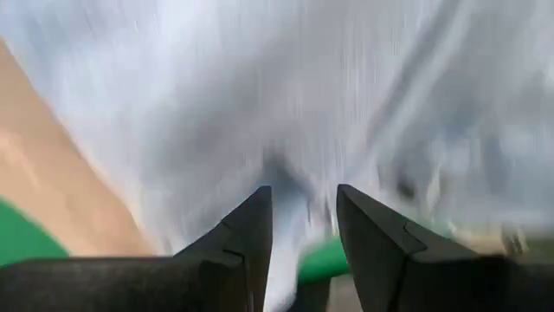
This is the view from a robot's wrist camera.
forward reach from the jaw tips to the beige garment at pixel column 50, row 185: 2.4 in
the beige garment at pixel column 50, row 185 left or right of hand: Left
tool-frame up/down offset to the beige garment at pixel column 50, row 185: 0.9 in down
